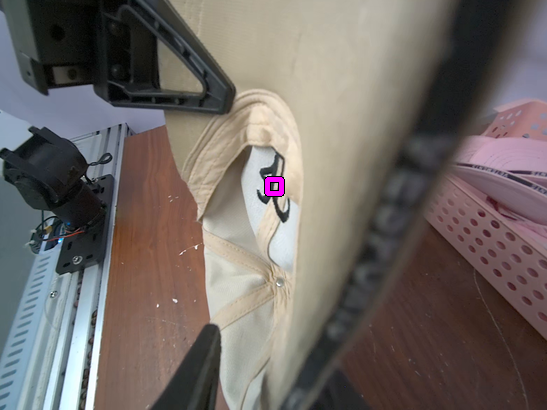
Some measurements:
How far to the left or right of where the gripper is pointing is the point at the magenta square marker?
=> It comes to 0.6in right.
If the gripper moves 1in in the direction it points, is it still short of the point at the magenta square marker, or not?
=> Yep.
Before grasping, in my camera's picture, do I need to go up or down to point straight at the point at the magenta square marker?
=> It's up.
